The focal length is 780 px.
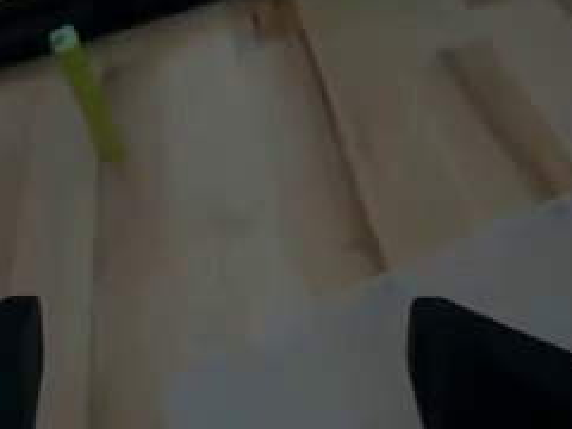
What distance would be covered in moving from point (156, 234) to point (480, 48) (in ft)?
0.672

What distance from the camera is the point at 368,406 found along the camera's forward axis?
30.3 centimetres

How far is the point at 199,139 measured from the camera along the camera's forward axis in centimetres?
43.9

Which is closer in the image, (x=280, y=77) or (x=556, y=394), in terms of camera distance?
(x=556, y=394)

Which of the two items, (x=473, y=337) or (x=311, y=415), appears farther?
(x=311, y=415)

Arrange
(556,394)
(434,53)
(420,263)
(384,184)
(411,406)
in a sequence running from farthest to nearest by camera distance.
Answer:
(434,53) → (384,184) → (420,263) → (411,406) → (556,394)

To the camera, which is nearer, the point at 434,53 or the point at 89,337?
the point at 89,337

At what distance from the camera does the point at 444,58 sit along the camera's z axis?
0.444 meters

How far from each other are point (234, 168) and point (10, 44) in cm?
23.9

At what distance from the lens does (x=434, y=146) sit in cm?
39.6

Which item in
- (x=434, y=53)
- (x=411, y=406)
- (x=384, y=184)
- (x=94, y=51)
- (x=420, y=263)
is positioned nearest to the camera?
(x=411, y=406)

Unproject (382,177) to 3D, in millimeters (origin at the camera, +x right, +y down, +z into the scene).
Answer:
(45, -18, 388)

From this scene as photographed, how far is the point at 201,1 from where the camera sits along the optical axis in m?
0.545

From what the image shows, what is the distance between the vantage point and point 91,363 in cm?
34.1

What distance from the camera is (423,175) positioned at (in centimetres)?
38.4

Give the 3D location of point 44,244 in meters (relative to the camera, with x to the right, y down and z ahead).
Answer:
(-0.131, 0.016, 0.405)

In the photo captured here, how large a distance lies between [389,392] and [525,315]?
5.9 centimetres

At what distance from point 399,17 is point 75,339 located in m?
0.274

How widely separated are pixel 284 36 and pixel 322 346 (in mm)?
239

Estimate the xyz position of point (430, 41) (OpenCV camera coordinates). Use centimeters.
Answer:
(8.0, -9.8, 45.7)

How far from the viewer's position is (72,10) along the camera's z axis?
1.810 feet

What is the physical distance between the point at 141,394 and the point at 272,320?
6.4 cm

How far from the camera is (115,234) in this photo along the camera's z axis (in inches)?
15.65
